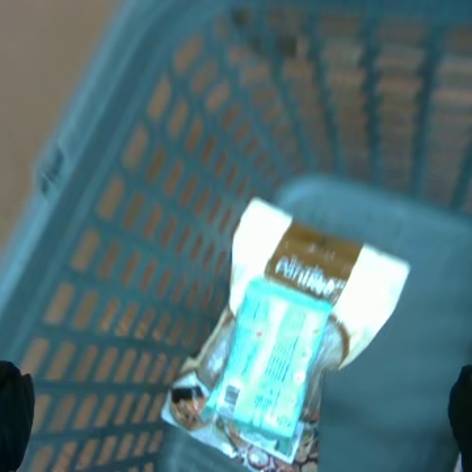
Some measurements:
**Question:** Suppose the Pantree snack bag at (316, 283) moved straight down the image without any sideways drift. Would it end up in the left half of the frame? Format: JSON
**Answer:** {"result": "no"}

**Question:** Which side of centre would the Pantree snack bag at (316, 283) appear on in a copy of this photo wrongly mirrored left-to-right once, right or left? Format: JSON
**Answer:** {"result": "left"}

